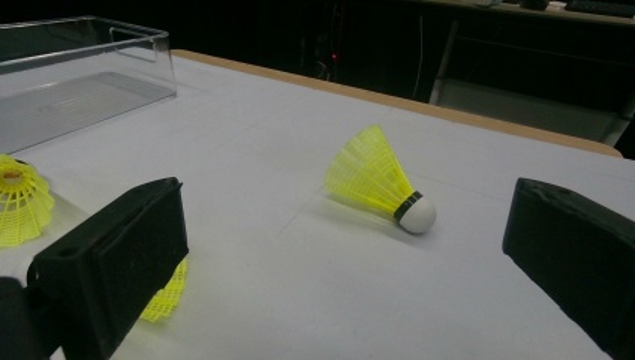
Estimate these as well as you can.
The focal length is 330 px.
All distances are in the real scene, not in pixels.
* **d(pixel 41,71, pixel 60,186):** 4.3 in
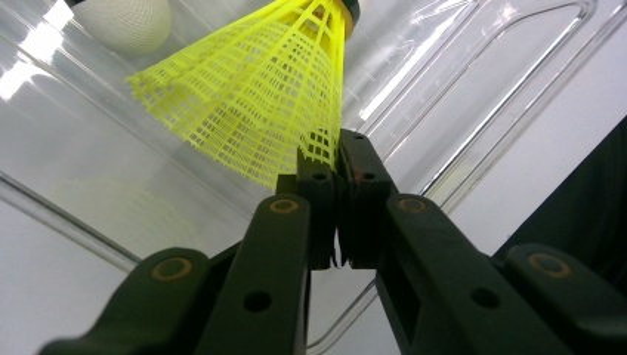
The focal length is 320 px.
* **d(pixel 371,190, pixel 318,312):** 4.2 in
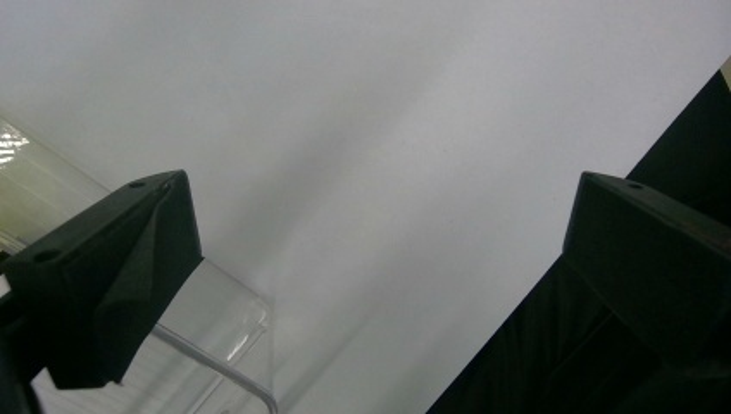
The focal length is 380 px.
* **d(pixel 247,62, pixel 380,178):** 3.2 in
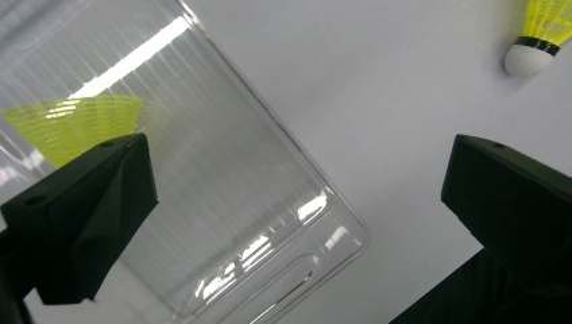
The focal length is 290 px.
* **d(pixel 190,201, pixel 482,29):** 9.8 in
